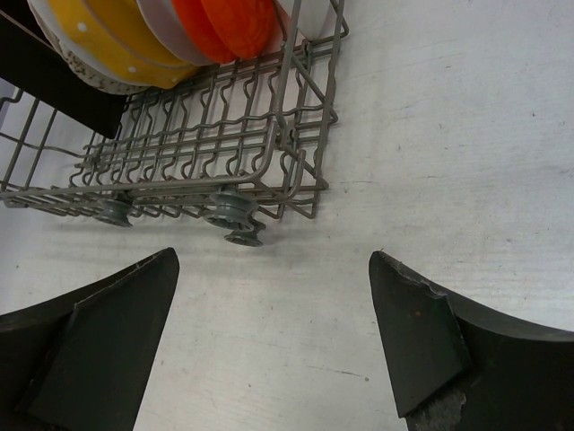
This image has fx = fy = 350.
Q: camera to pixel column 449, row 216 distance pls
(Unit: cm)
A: 22 centimetres.
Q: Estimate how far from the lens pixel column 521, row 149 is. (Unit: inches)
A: 8 inches.
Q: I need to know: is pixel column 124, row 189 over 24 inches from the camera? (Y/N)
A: N.
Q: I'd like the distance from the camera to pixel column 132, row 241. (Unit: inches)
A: 15 inches.
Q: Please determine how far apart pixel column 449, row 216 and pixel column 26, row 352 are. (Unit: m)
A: 0.22 metres.
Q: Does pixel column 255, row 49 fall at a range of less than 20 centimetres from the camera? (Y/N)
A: N.
